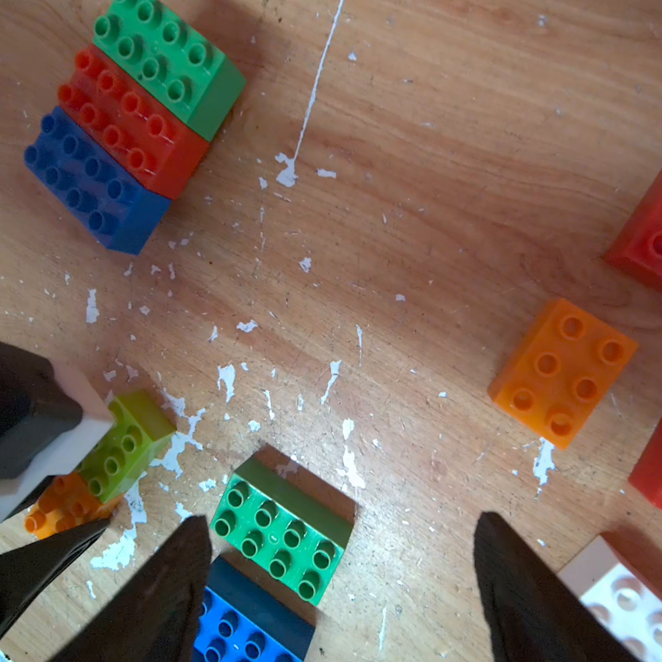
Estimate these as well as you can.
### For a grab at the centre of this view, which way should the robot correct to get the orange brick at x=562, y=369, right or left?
right

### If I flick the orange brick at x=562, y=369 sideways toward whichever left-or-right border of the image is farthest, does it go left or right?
left

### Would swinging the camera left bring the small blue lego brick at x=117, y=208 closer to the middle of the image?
yes

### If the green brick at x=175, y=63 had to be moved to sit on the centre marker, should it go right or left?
right

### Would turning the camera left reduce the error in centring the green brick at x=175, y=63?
yes

